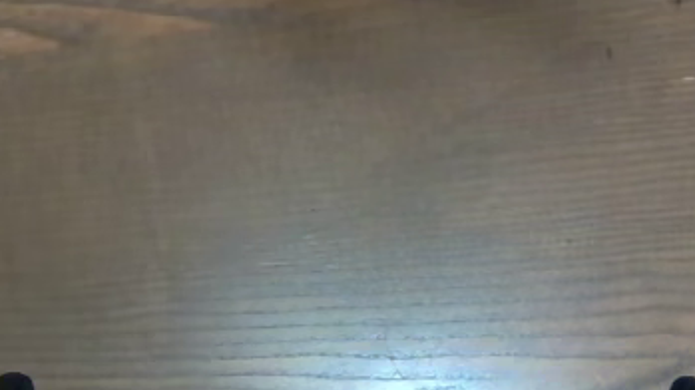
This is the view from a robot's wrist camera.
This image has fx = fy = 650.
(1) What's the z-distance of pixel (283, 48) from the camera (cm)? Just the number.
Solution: 30.6
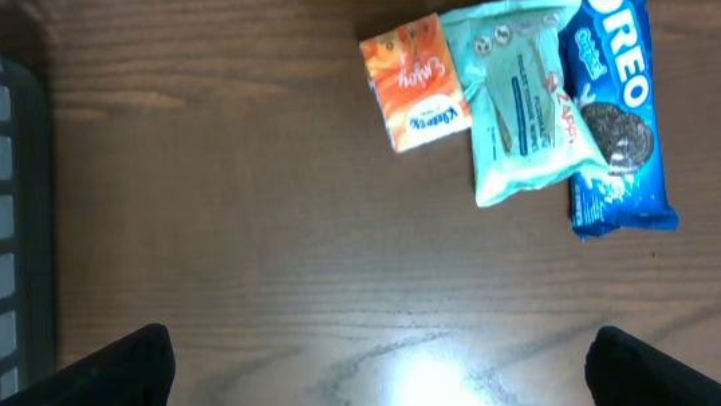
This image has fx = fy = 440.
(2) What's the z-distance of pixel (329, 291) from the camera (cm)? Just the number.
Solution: 31.1
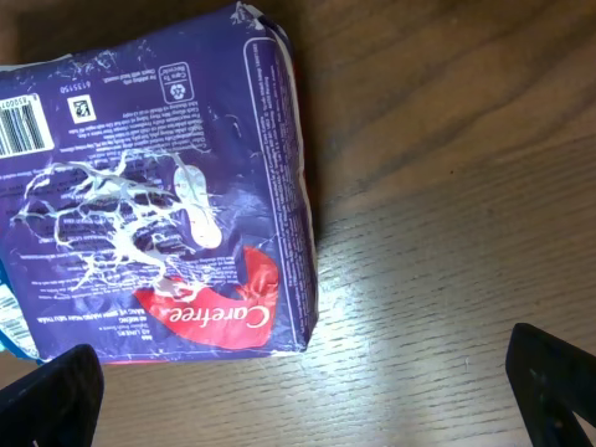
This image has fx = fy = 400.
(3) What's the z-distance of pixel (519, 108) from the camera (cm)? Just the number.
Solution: 16.5
